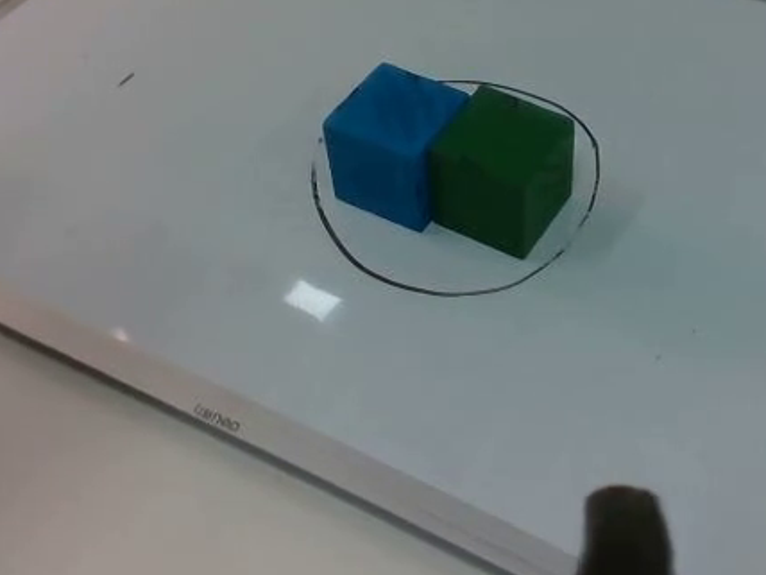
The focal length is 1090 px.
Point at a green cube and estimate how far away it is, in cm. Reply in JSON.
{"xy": [500, 165], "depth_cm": 47.1}
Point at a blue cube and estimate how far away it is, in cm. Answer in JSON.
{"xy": [385, 126], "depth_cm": 48.7}
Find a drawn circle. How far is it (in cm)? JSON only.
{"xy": [349, 255], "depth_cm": 50.6}
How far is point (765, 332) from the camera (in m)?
0.474
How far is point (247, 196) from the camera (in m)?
0.534
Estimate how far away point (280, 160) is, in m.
0.550
